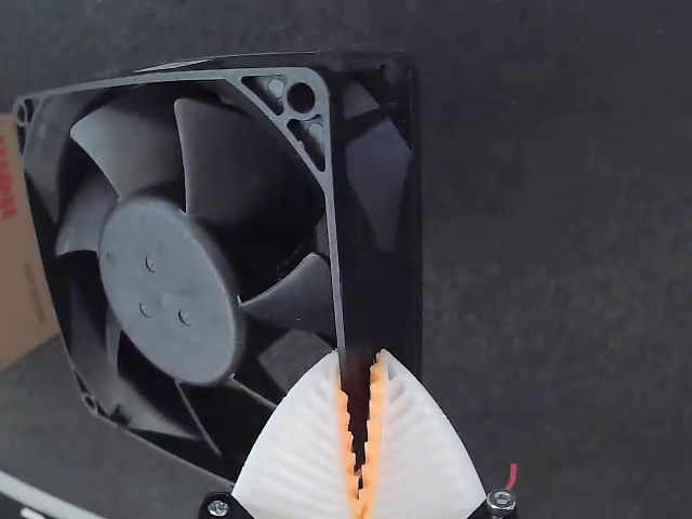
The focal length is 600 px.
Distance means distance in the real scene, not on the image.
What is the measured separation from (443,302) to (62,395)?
251 millimetres

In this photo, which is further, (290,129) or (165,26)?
(165,26)

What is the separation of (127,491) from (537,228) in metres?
0.301

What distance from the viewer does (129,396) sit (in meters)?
0.208

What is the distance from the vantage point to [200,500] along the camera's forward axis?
0.310 metres

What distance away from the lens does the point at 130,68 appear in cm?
22.6

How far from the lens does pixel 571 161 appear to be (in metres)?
0.183

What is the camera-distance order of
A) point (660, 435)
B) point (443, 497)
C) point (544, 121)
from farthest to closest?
point (660, 435) > point (544, 121) > point (443, 497)

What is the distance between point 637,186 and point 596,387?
78mm

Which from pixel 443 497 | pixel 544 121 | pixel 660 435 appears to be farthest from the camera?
pixel 660 435

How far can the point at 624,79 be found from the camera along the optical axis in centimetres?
16.6

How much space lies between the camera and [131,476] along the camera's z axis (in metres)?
0.329

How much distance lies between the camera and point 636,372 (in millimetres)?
198

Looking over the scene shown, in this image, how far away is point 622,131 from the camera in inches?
6.80

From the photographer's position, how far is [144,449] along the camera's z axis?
0.311 m

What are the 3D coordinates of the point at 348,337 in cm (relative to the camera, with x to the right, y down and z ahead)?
(-0.1, 1.4, 13.1)

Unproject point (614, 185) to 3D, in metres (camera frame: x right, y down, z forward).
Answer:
(0.087, -0.029, 0.180)

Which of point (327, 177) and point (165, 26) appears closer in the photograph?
point (327, 177)

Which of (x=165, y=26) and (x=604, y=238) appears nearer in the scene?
(x=604, y=238)

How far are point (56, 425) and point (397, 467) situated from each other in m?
0.317

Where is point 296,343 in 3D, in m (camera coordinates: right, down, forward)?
(-0.024, 0.029, 0.245)

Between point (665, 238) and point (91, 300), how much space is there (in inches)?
8.16

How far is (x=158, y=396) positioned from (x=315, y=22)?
0.148 metres
